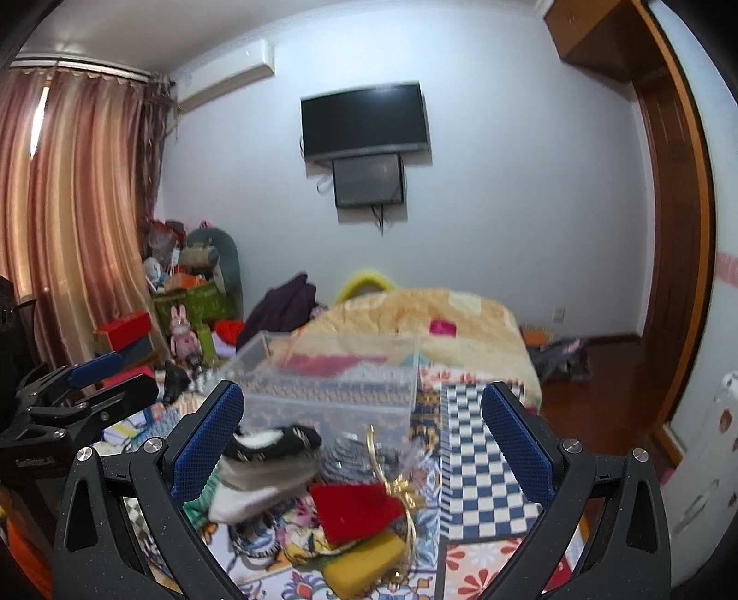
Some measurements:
### Distance of the gold ribbon at (396, 485) from the lens?
20.6cm

### what is distance of the patterned bedspread at (479, 466) to the camera
24.7cm

### Which one's further back, the surface at (429, 368) or the red felt pouch at (355, 510)?
the surface at (429, 368)

### Between the surface at (229, 389) and the surface at (591, 206), which is nearer the lens?
the surface at (229, 389)

### Next: depth of the surface at (232, 151) minus depth of the surface at (305, 524).
145.0cm

### Which lies at a shorter distance from the camera: the surface at (237, 405) or the surface at (514, 120)?
the surface at (237, 405)

